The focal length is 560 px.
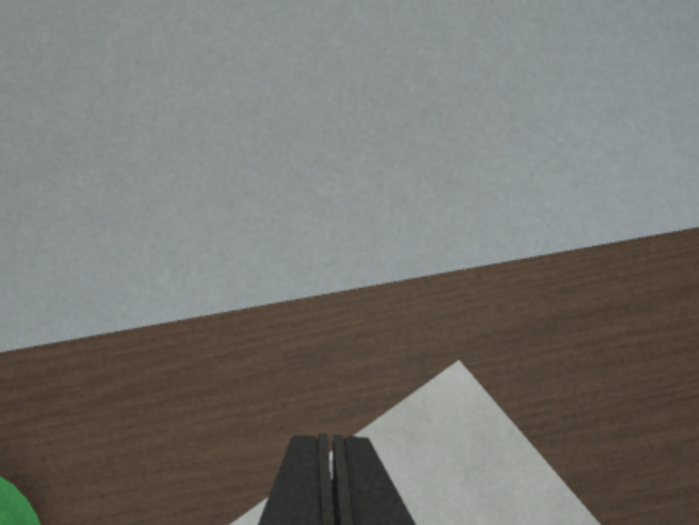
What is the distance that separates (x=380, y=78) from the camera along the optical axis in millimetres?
1572

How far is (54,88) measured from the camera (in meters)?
1.485

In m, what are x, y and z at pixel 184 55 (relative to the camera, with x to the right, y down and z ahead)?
(-0.475, -0.593, 1.572)

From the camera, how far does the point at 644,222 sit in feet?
4.579

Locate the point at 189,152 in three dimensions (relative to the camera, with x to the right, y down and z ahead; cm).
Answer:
(-41.3, -28.2, 140.8)

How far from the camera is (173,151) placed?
4.615ft

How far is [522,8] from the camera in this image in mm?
1741

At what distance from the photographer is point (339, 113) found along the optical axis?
4.924ft

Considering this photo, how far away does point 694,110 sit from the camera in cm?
157.9

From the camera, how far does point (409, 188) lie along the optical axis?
139.9cm

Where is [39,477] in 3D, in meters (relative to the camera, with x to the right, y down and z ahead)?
(-0.232, 0.161, 0.395)

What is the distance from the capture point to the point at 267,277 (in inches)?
49.37
